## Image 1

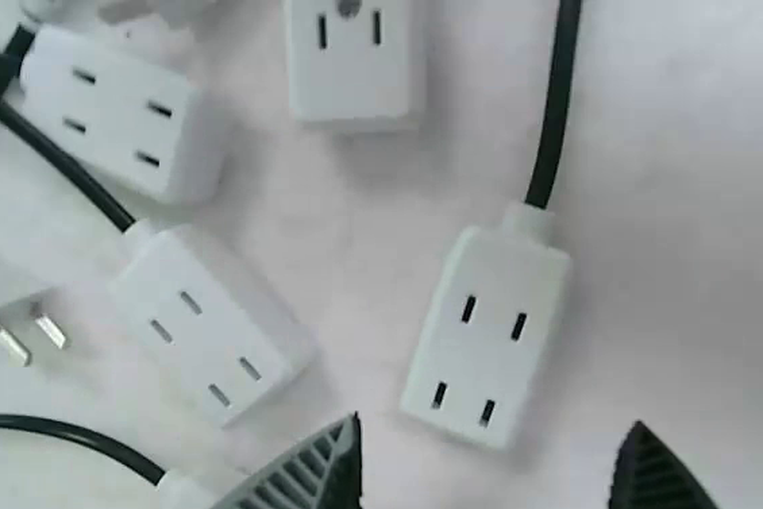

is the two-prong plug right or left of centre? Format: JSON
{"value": "left"}
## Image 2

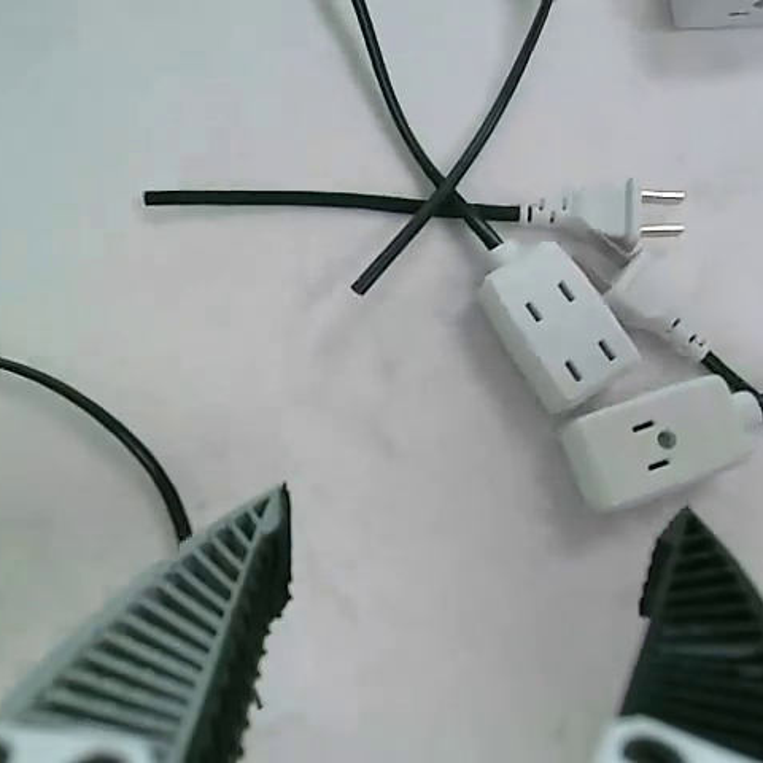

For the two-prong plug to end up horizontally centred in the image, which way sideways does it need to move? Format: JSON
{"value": "left"}
